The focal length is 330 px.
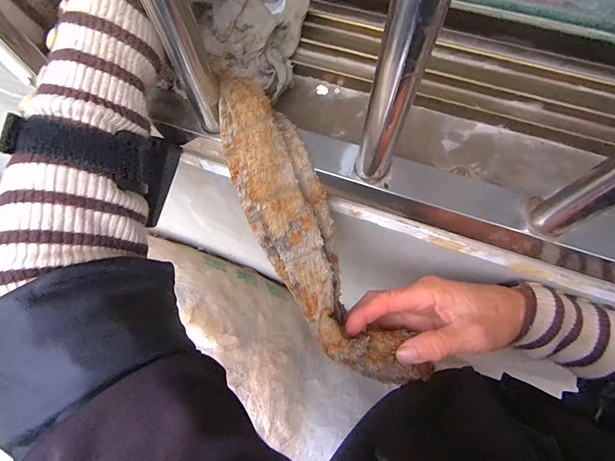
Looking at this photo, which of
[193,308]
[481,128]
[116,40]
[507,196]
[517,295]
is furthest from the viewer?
[193,308]

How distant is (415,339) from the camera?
0.241 meters

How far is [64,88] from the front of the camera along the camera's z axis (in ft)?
0.578

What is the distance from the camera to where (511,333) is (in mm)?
235

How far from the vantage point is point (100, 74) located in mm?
182

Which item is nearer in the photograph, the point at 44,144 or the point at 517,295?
the point at 44,144

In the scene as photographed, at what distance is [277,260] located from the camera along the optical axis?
0.249m

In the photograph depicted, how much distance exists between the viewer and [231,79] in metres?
0.230

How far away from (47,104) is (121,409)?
0.156m

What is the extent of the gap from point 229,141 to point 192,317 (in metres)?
0.342

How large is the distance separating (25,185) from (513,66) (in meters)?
0.349

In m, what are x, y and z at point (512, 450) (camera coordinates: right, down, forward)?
(0.183, 0.197, 0.298)

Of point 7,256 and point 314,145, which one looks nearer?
point 7,256

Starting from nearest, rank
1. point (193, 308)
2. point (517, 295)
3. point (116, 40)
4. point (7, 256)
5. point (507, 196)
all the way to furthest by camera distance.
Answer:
point (7, 256) < point (116, 40) < point (507, 196) < point (517, 295) < point (193, 308)

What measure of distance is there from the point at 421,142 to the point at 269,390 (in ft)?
1.326

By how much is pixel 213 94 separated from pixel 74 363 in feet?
0.560

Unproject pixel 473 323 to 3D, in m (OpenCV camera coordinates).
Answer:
(0.114, 0.064, 0.229)

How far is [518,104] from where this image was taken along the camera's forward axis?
26.3 centimetres

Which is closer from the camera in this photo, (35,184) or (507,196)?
(35,184)

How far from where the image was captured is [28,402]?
0.481 feet

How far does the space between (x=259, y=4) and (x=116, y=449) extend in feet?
1.008

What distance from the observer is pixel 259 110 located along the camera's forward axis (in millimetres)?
225

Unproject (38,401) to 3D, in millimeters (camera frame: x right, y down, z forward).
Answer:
(-118, 75, 146)
